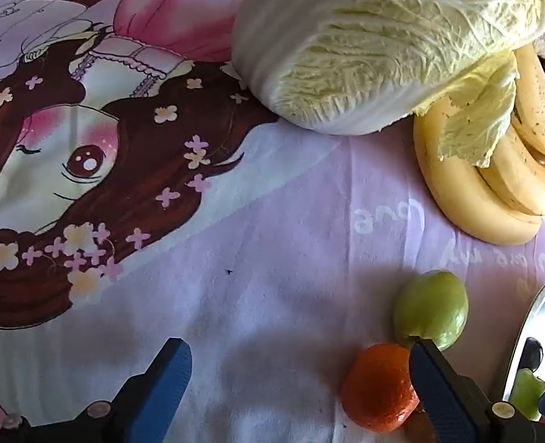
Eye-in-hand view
Question: What's the camera's distance to the spot at (216, 430)?
Answer: Approx. 11 centimetres.

Question: distance the spot at (53, 380) and the spot at (415, 104)
Answer: Approx. 20 centimetres.

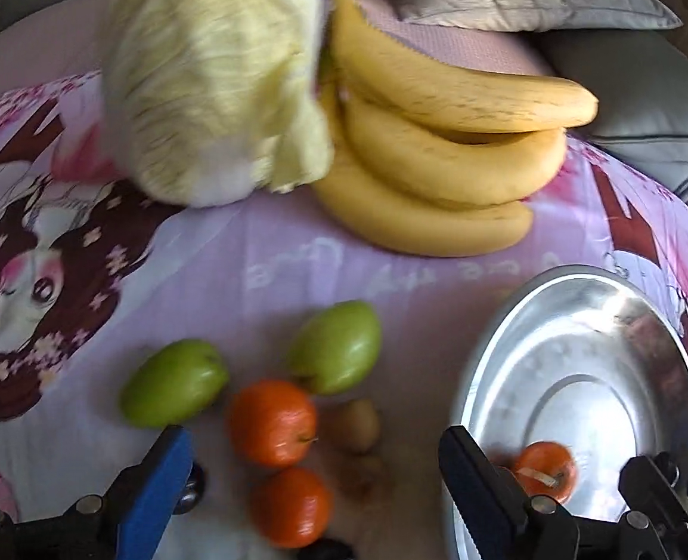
Question: What's the camera's distance to the spot at (512, 392)?
Answer: Approx. 18 centimetres.

Question: distance the spot at (512, 392) and the spot at (19, 184)
Answer: Approx. 39 centimetres.

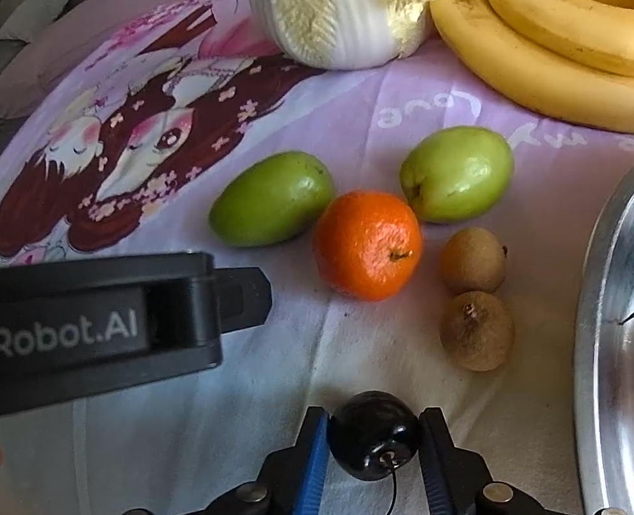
Question: What's the camera's distance to the spot at (618, 204)?
Answer: Approx. 10 centimetres.

Question: distance the spot at (39, 434) and the spot at (530, 32)
Answer: Approx. 33 centimetres.

